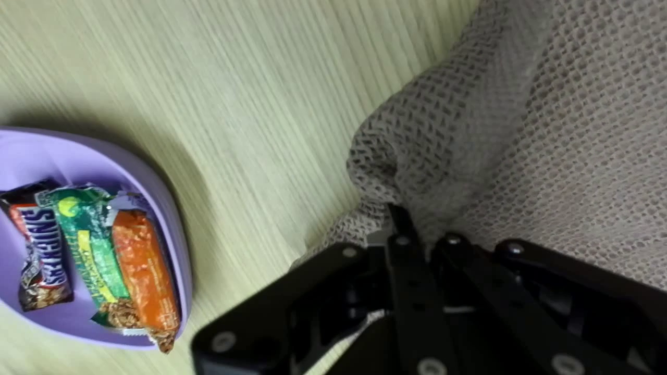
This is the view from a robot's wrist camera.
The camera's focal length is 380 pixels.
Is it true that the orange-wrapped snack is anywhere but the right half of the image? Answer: yes
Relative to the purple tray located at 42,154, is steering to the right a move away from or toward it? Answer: away from
